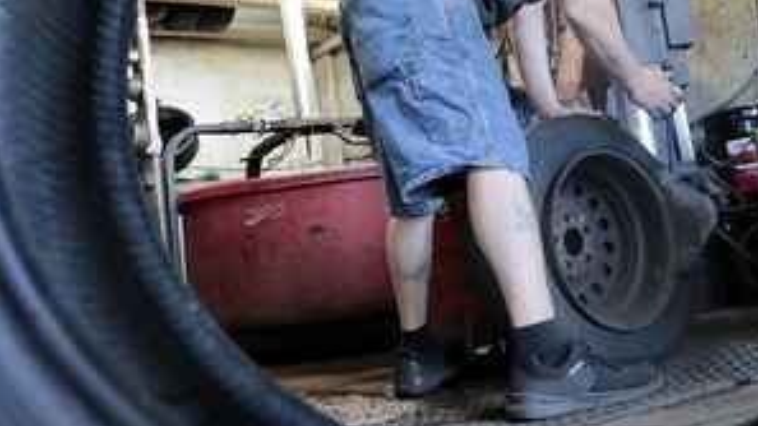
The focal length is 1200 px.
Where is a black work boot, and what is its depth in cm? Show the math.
Location: (575, 383)
Edges: (506, 391), (659, 376)
Span in pixels = sqrt((659 - 506)^2 + (391 - 376)^2) = 154 px
Actual span ≈ 31.0 cm
Distance = focal length * actual span / span in pixels = 1200 * 31.0 / 154 = 241.6 cm
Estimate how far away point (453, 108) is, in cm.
251.8
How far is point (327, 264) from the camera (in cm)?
383.1
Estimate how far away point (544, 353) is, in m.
2.414
